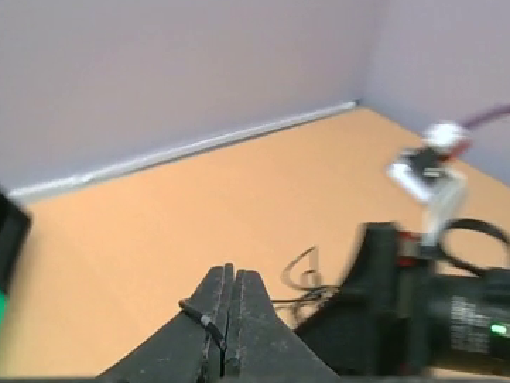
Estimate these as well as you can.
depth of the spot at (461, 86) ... 0.89 m
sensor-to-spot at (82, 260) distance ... 0.57 m
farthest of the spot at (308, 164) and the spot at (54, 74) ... the spot at (308, 164)
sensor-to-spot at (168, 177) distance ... 0.72 m
